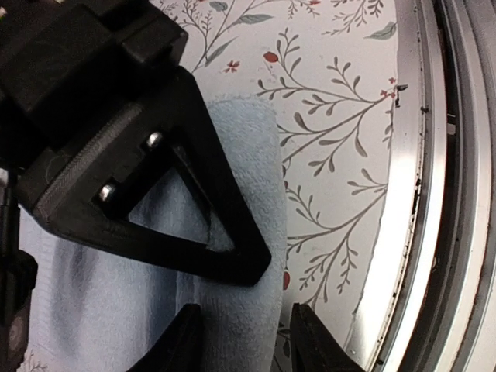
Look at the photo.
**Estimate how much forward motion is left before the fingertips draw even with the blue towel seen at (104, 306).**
It's 23mm.

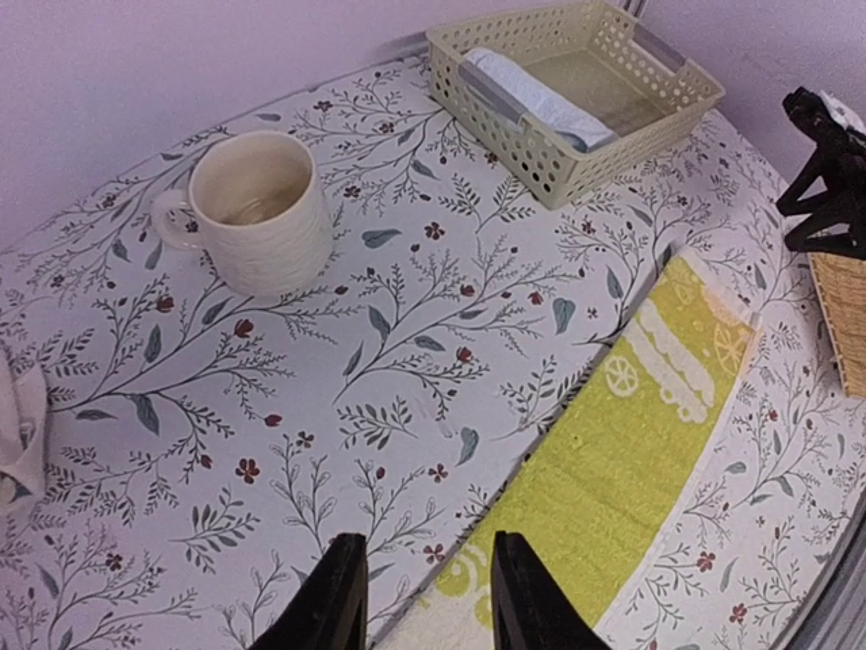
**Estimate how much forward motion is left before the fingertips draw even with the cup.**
It's 287mm.

